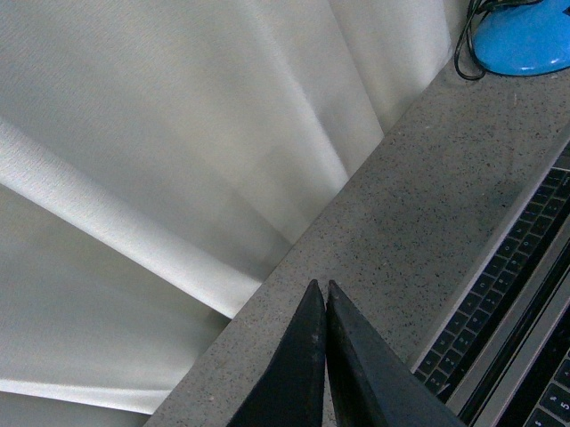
Find the depth of the spot at x=49, y=387. I need it in cm. Reply in plain English.
26.7 centimetres, roughly.

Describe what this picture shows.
A dark, pointed gripper reaches over a speckled grey surface, with folds of pale fabric on the left, rows of black keys on the right, and a shiny blue object with a dark cord at the top right.

Say whether the spot at x=290, y=150 is located less than 60 centimetres from the camera that shot this. Reply YES or NO.
YES.

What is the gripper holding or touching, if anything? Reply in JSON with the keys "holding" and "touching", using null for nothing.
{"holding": null, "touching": null}

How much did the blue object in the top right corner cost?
Can't tell from the photo.

The keyboard @ x=508, y=285 is how far from the camera? I need it in cm. Reply in plain English.
Its depth is about 27.5 centimetres.

Okay, the spot at x=416, y=291 versus the spot at x=540, y=276: which one's closer to the camera? Reply in plain English.
The spot at x=540, y=276 is nearer.

